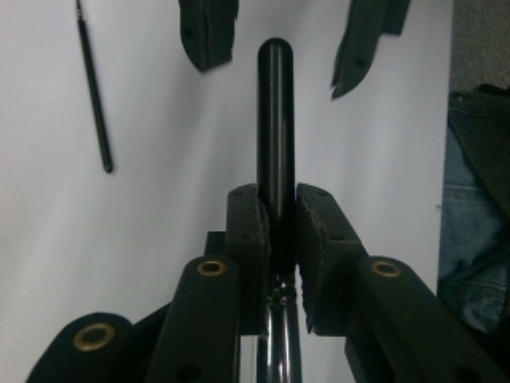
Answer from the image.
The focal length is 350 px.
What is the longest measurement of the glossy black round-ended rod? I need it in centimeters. 6.2
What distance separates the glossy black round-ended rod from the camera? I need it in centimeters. 9.2
